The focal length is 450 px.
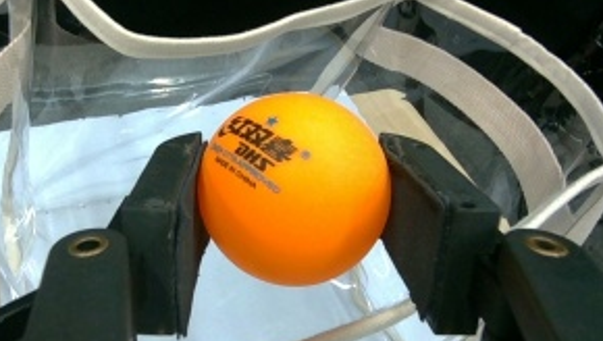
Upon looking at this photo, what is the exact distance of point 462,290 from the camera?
7.7 cm

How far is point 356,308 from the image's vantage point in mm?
353

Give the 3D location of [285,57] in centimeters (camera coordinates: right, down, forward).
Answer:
(-0.9, -6.1, 24.2)

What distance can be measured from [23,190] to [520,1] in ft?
4.483

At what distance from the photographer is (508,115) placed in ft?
0.930

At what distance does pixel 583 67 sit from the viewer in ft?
5.475

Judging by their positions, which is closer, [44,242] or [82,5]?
[82,5]

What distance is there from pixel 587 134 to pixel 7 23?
272 millimetres

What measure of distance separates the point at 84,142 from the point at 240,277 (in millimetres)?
174

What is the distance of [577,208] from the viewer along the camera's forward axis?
0.221m

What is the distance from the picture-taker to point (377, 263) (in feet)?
1.245

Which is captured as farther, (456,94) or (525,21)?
(525,21)

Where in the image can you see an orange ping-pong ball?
[292,188]

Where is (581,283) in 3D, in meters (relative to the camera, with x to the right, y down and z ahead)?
(0.036, 0.014, 0.063)

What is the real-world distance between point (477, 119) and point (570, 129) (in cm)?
5.9

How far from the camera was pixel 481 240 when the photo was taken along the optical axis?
0.244 feet

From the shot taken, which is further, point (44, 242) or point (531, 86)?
point (44, 242)

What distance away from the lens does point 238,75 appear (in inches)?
9.40
